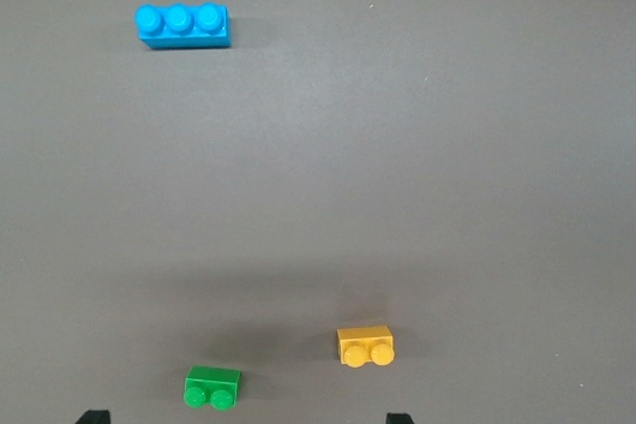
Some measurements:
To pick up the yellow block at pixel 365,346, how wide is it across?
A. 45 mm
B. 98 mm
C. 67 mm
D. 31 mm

A.

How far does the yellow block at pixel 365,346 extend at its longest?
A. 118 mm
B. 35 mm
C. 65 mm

C.

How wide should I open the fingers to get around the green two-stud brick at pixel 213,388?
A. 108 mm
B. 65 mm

B.

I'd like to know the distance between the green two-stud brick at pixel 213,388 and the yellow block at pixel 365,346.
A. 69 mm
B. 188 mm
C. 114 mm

B.

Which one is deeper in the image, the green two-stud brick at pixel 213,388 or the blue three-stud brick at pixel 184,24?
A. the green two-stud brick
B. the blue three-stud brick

A.

